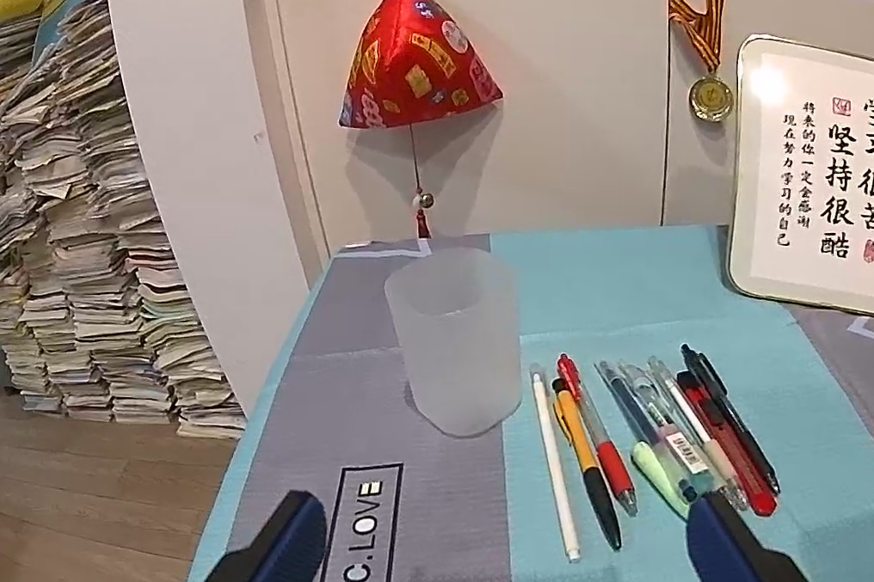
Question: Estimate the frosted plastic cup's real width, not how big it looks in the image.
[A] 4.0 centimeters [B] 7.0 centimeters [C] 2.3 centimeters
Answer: B

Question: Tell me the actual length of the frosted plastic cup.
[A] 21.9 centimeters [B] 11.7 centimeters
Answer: B

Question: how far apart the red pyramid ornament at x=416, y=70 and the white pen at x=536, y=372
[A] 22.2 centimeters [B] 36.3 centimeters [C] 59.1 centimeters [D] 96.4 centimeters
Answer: B

